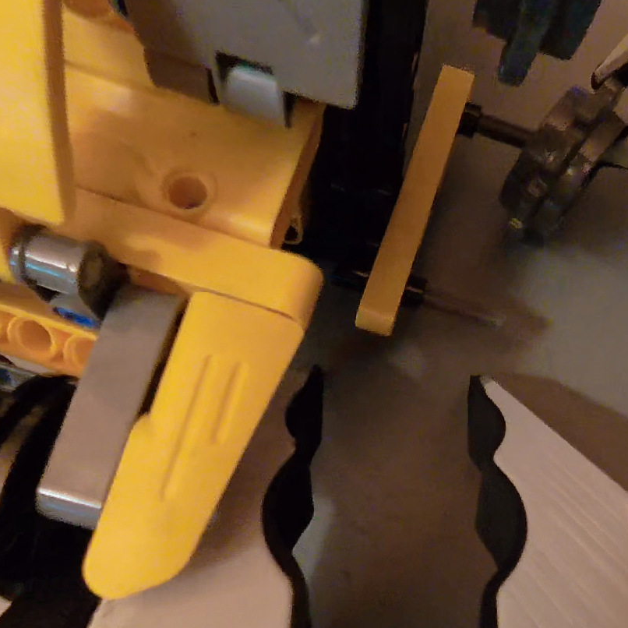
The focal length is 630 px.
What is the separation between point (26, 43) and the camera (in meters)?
0.064

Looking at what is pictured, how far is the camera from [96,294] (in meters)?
0.081

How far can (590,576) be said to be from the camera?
0.073 metres

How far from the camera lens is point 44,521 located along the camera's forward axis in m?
0.082

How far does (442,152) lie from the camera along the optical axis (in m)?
0.149

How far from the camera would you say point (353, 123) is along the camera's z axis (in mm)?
116

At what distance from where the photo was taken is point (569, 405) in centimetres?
15.2

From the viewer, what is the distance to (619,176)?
0.181 metres
